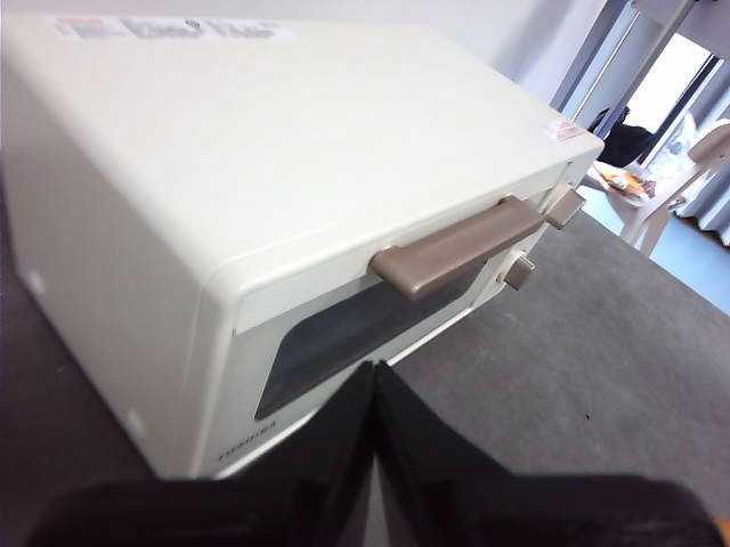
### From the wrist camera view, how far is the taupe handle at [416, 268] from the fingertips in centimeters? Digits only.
12.1

